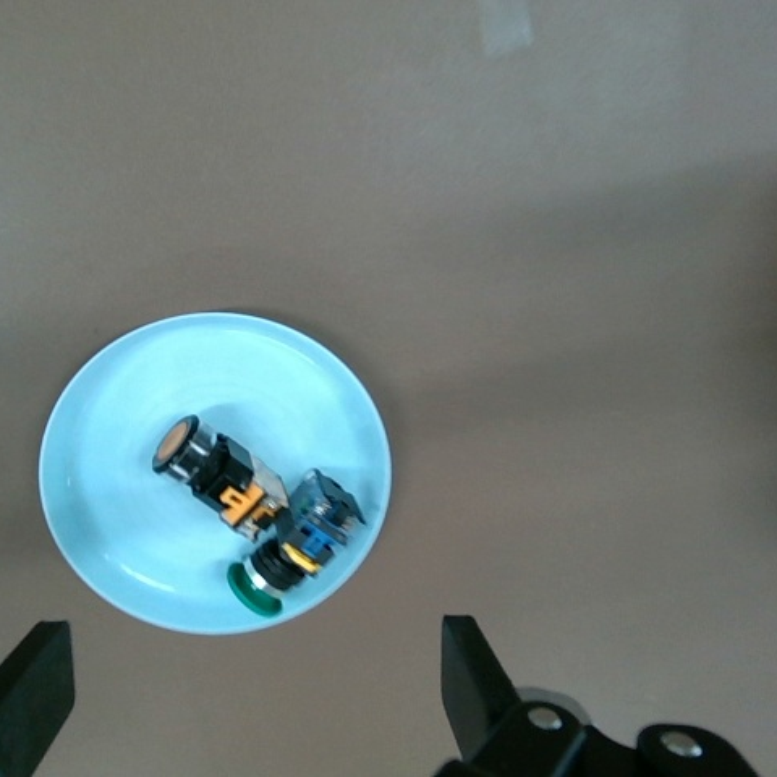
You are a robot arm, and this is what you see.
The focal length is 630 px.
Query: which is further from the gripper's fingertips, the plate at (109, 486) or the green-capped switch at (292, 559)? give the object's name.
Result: The plate.
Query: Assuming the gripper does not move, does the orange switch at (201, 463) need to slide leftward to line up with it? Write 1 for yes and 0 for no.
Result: 0
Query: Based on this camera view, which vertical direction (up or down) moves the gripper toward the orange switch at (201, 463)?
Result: Up.
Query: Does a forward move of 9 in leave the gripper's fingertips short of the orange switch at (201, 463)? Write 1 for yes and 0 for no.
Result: 0
